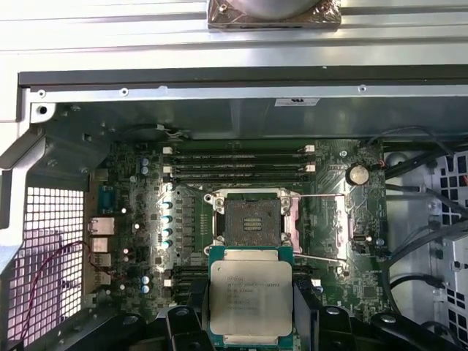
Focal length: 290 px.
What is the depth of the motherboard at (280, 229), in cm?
29.6
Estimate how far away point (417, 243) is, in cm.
25.3
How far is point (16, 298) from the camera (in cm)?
19.1
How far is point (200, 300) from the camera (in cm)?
12.8
